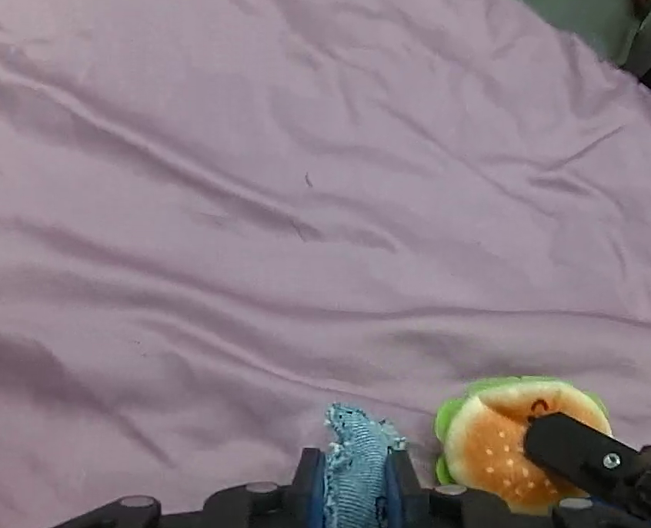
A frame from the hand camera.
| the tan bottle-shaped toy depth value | not in view |
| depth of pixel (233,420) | 21.1 centimetres |
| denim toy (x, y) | (360,492) |
